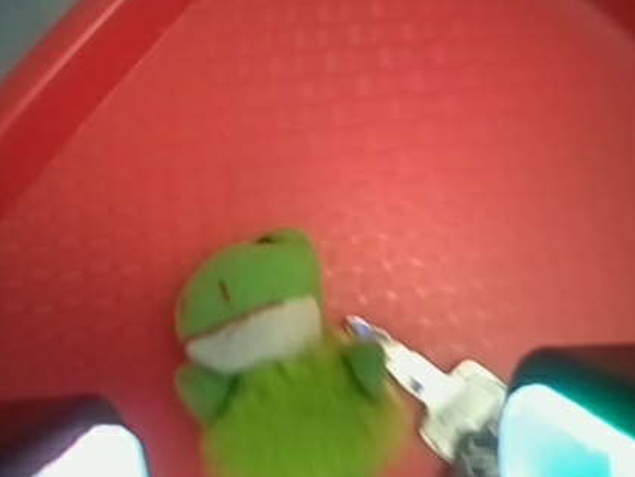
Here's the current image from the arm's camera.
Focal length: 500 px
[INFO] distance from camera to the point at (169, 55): 14.4cm
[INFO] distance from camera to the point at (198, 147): 14.0cm
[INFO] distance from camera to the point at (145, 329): 13.3cm
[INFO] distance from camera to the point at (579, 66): 15.3cm
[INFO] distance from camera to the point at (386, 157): 14.4cm
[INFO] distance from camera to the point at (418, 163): 14.4cm
